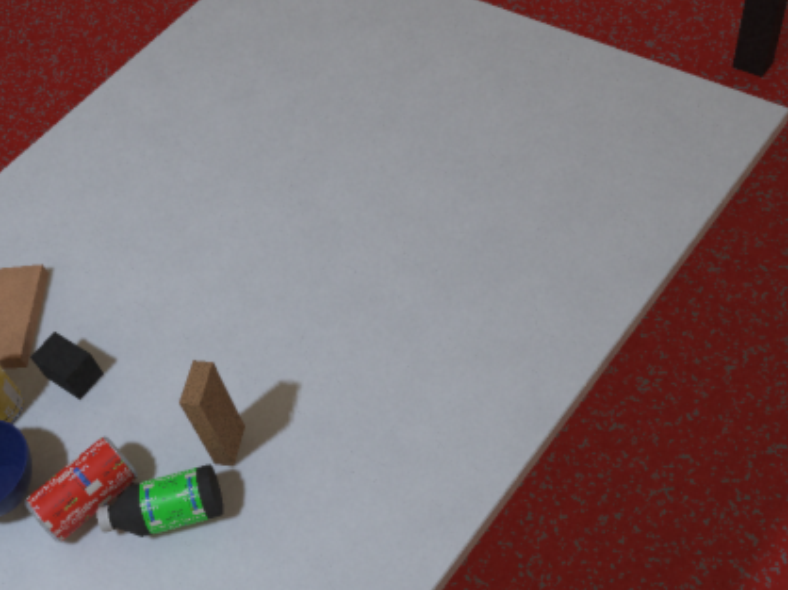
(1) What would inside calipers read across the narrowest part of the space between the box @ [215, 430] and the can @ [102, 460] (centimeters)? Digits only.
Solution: 9
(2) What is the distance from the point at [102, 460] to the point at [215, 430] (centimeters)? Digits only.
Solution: 15
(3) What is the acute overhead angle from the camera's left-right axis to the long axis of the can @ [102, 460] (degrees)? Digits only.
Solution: 44
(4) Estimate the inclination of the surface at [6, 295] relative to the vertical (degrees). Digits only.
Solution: 90
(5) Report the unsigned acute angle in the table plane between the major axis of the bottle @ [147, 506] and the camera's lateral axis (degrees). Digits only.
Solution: 14
